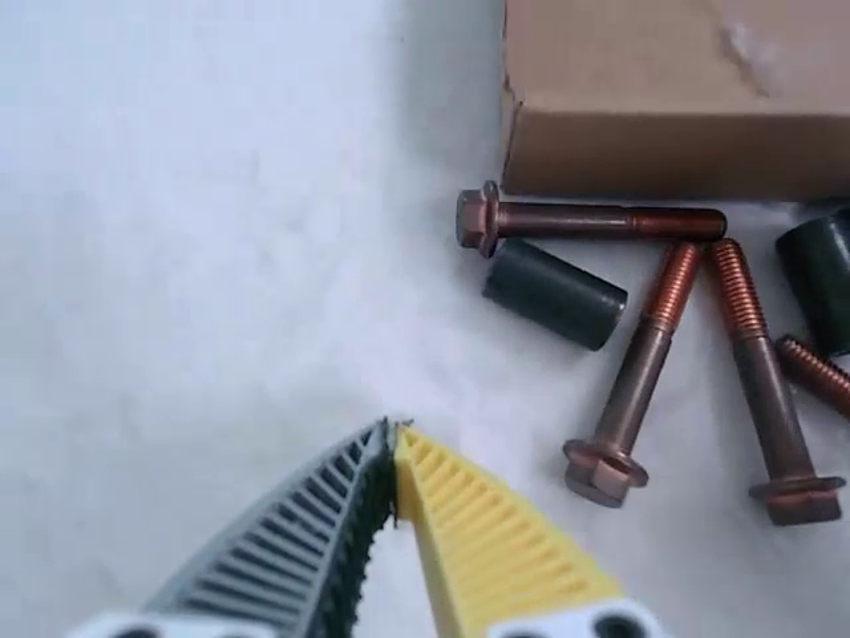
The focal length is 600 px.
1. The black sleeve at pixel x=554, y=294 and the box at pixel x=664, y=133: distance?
0.047 m
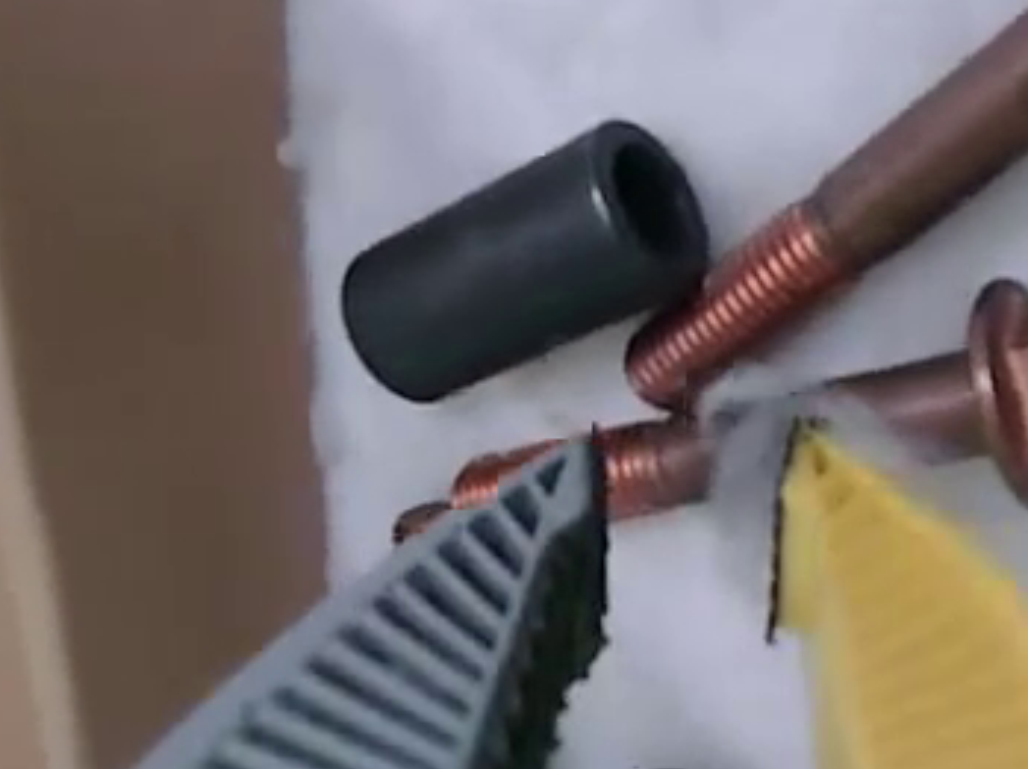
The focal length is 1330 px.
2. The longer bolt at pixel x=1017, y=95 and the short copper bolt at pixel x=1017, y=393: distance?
0.026 m
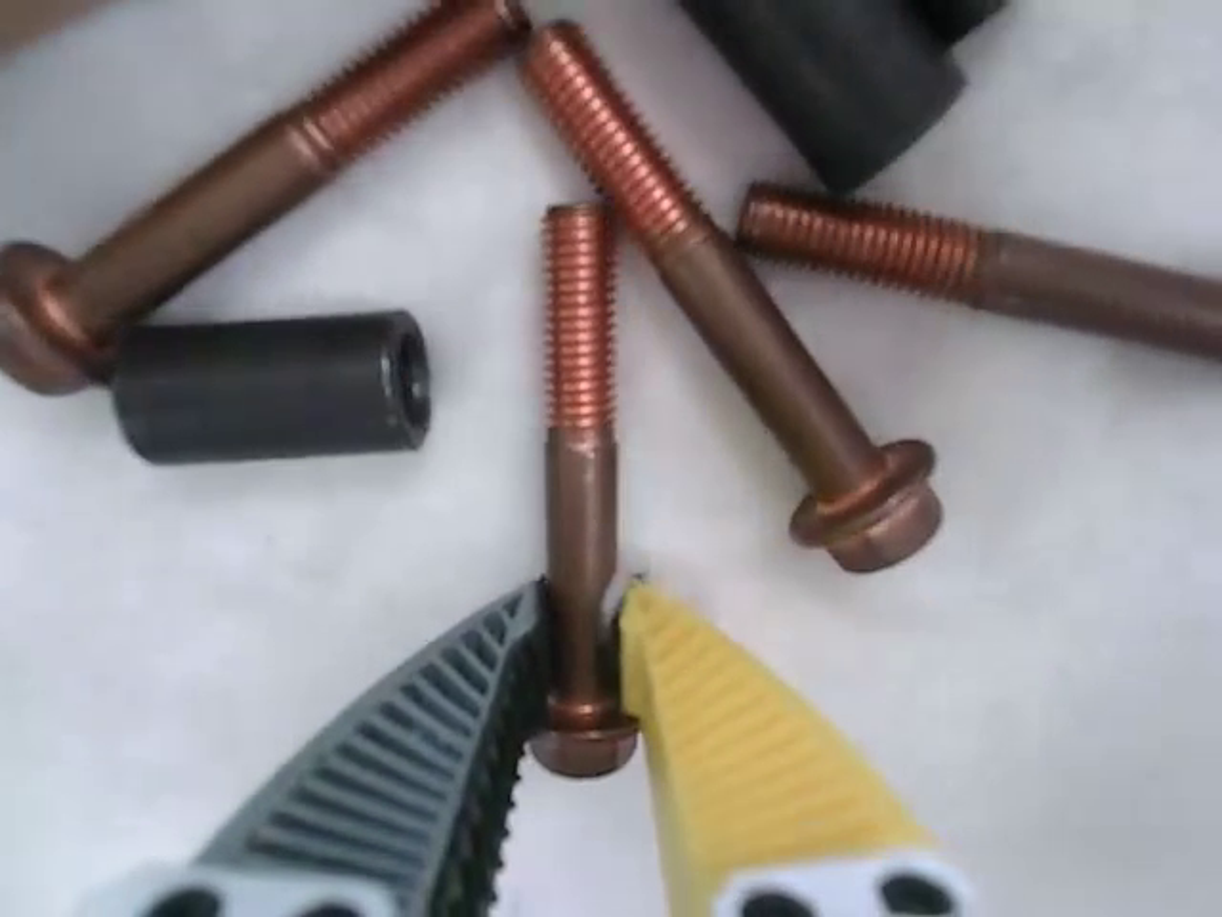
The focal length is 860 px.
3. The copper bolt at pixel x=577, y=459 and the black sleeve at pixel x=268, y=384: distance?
0.038 m
